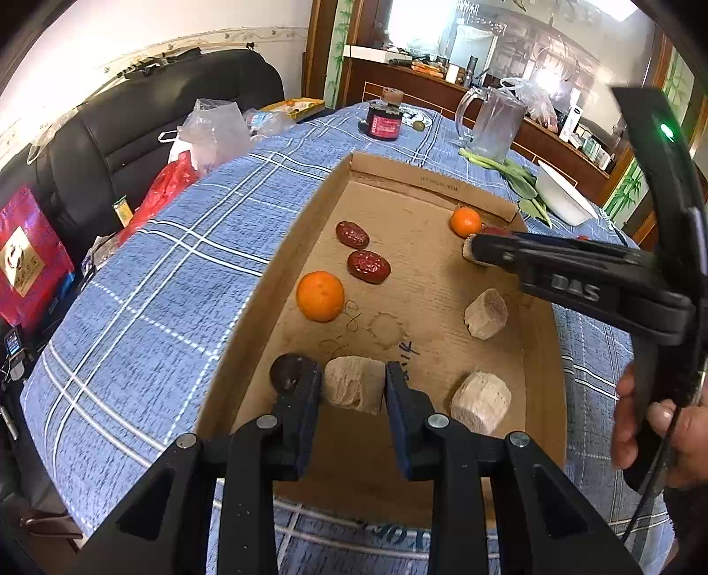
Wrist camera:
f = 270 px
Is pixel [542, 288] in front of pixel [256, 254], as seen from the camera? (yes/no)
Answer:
Yes
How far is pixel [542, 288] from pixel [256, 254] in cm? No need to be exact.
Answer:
20
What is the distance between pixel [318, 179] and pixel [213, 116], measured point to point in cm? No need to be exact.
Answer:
52
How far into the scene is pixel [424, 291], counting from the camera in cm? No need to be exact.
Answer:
21
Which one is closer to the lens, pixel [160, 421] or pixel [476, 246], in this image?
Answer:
pixel [160, 421]
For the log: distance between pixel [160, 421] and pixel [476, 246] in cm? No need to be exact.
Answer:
23
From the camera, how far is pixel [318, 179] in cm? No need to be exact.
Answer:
29
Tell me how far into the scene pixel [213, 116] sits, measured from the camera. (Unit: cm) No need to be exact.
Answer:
52
